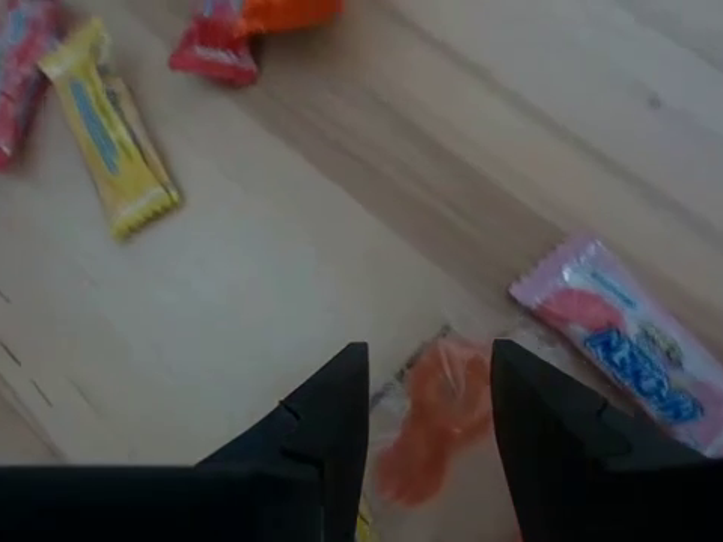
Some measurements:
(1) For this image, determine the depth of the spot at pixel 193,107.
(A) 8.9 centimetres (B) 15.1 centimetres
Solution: (B) 15.1 centimetres
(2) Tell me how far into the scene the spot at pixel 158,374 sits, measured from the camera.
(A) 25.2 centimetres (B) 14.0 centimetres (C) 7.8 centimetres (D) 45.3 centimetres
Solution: (B) 14.0 centimetres
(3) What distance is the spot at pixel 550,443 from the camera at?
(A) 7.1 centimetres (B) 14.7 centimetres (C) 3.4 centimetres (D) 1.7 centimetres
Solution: (A) 7.1 centimetres
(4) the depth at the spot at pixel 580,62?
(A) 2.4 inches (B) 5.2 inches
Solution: (B) 5.2 inches
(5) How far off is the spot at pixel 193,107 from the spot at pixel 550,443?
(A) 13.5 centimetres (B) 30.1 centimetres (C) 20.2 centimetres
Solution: (A) 13.5 centimetres
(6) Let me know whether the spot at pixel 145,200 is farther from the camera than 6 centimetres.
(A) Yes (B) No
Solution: (A) Yes
